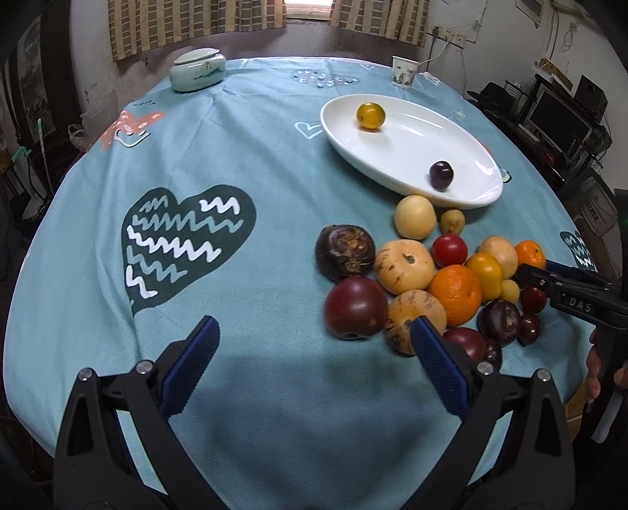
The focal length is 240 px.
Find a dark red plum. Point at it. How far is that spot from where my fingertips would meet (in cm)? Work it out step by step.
Where the fingertips would meet: pixel (313, 312), depth ~ 13.1 cm
Dark red plum: pixel (355, 307), depth ~ 13.1 cm
Ahead = object depth - fingertip depth = 13.1 - 13.1 = 0.0 cm
Right of the fingertips ~ 2.4 cm
Down from the fingertips ~ -0.2 cm
Total distance = sqrt(ahead**2 + right**2 + down**2) = sqrt(0.0**2 + 2.4**2 + (-0.2)**2) = 2.4 cm
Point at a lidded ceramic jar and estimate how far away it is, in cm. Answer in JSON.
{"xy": [198, 70], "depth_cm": 35.9}
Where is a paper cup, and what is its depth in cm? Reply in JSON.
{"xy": [403, 70], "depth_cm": 45.0}
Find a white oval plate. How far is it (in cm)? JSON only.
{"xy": [333, 118], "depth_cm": 28.0}
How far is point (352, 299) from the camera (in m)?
0.13
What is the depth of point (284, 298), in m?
0.16
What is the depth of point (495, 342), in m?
0.13
